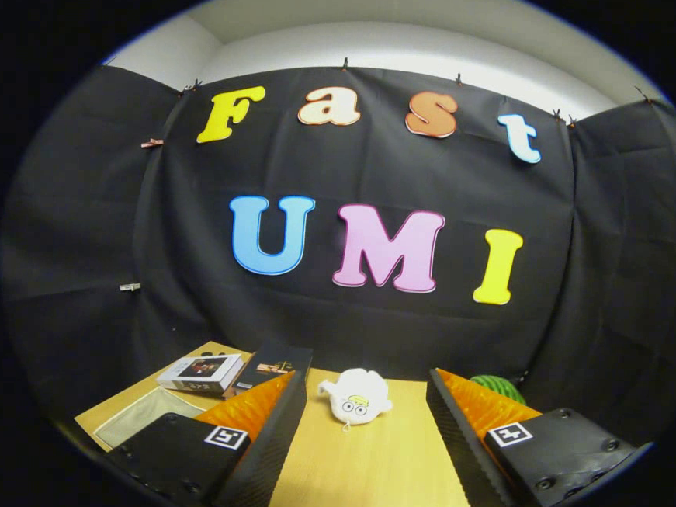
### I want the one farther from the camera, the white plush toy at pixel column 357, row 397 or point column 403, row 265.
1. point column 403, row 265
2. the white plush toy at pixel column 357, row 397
1

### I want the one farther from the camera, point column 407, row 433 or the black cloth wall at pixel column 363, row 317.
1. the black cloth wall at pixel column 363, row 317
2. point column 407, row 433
1

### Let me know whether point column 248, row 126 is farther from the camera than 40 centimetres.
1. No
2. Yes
2

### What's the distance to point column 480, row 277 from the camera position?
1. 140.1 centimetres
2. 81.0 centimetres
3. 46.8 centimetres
2

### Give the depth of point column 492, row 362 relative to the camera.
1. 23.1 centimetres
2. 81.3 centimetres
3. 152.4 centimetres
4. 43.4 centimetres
2

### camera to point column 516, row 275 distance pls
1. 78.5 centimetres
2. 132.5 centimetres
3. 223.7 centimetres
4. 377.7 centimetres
1

